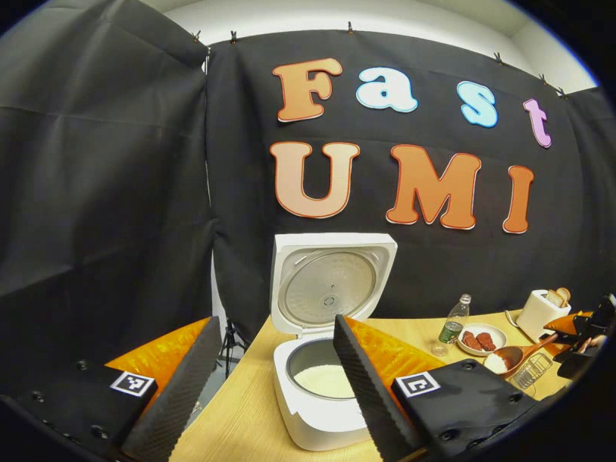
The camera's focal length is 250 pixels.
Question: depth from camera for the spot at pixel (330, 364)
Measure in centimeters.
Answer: Roughly 48.4 cm.

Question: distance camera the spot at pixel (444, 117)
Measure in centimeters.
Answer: Around 72.1 cm.

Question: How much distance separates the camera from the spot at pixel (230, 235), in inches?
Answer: I'd estimate 39.4 in.

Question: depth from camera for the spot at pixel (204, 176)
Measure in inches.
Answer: It's about 36.1 in away.

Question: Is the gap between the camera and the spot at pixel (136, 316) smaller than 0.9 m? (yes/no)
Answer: Yes.

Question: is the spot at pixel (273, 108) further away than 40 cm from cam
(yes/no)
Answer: Yes.

